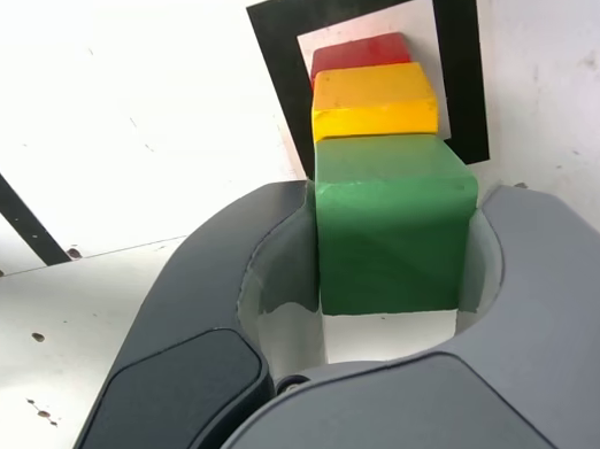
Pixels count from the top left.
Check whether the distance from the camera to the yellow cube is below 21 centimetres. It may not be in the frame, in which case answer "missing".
Yes
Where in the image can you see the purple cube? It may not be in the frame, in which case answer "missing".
missing
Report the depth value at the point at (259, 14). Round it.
20 centimetres
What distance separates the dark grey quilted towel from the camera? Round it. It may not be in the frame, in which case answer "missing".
missing
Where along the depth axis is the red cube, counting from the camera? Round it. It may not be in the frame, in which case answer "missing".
19 centimetres
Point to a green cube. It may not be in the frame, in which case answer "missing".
(390, 232)
